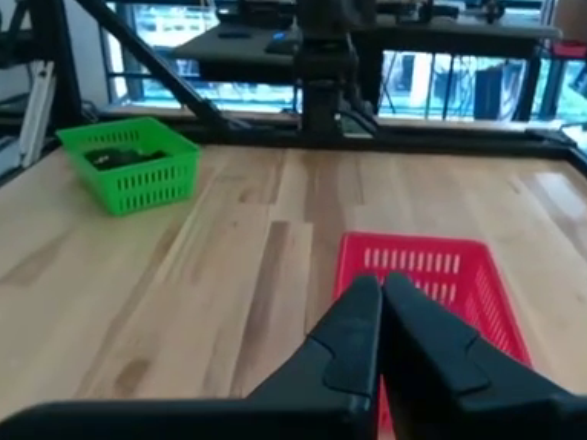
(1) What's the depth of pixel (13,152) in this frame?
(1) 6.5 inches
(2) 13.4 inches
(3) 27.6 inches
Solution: 3
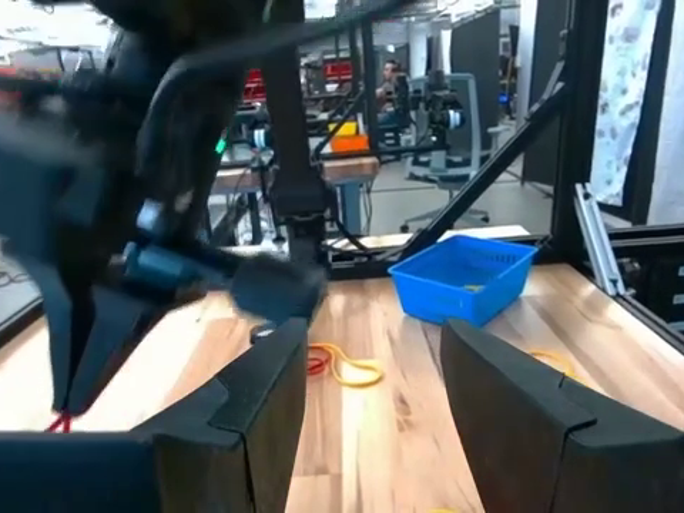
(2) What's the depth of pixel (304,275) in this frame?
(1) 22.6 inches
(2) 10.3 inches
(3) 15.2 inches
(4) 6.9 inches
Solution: 4
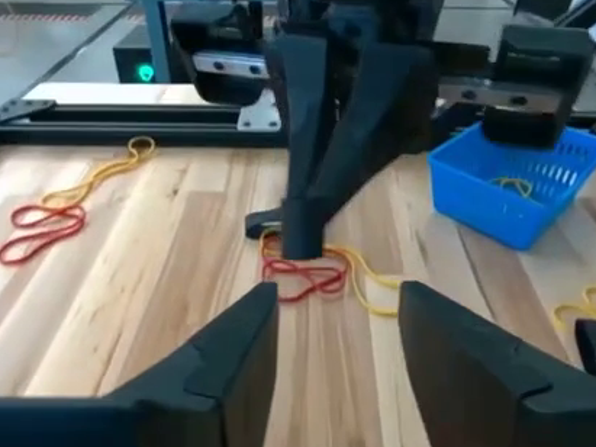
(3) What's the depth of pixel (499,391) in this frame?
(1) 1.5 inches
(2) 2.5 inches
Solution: 2
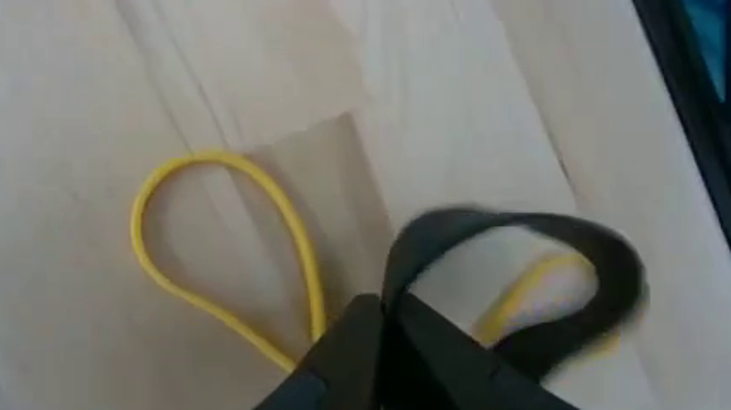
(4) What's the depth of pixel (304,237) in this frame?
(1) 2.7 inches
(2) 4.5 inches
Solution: 2
